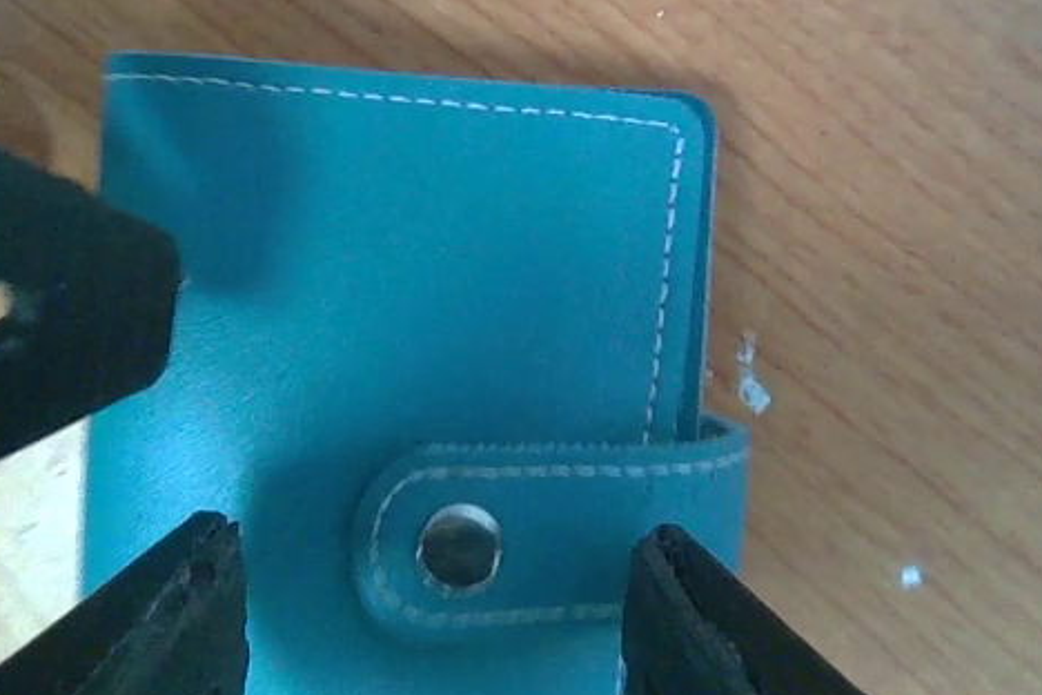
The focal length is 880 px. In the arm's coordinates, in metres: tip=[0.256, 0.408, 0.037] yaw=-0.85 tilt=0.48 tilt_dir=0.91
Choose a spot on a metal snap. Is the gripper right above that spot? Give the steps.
Metal snap: pixel (457, 546)
Spot straight below the gripper: (446, 550)
Offset right in the image ≈ 0.001 m
Offset up in the image ≈ 0.000 m
Image right, in the arm's axes = (cos(yaw), sin(yaw)) = (cos(-0.85), sin(-0.85)) = (0.660, -0.751)
Image up, in the arm's axes = (-sin(yaw), cos(yaw)) = (0.751, 0.660)
Move = offset right · image right + offset up · image up = 0.001 · (0.660, -0.751) + 0.000 · (0.751, 0.660) = (0.001, -0.001) m
New position = tip + move = (0.256, 0.408) + (0.001, -0.001) = (0.257, 0.407) m
Length of the move = √(0.001² + (-0.001)²) = 0.001 m
Lined up (within 0.02 m)? 0.001 < 0.02, so yes
